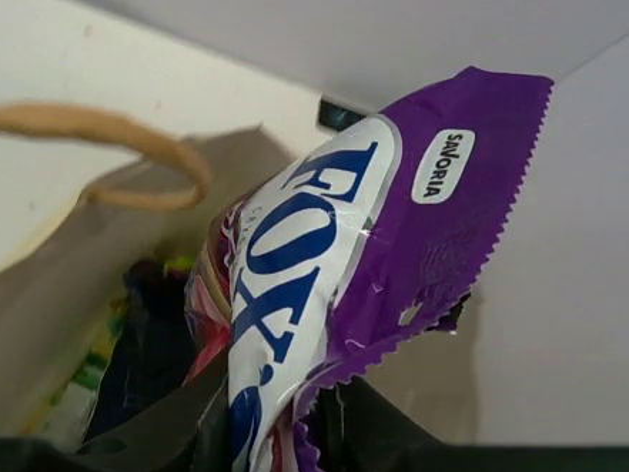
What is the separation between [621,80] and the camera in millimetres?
432

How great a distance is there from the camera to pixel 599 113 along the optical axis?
44.3cm

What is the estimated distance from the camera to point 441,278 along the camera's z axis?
0.288 ft

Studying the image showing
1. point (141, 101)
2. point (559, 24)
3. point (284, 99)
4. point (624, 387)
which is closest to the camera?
point (624, 387)

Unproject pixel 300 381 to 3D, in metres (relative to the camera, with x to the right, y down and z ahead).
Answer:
(-0.002, 0.022, 0.084)

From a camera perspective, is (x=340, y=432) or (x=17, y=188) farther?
(x=17, y=188)

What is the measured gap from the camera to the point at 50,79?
17.63 inches

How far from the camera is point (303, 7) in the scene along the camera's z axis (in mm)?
463

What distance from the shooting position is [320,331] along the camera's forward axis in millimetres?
88

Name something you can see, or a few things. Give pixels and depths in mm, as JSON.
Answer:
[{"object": "bag", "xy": [12, 317], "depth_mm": 186}]

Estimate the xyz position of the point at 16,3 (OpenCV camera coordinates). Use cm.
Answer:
(-23.8, -18.5, 45.5)

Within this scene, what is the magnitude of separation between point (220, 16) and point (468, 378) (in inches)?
15.11

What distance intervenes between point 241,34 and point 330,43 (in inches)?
3.06

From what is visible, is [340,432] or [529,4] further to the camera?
[529,4]

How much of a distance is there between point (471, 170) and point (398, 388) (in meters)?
0.45

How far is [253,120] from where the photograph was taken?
0.51 metres

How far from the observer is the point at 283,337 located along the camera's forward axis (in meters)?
0.09

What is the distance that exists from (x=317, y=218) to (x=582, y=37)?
17.15 inches
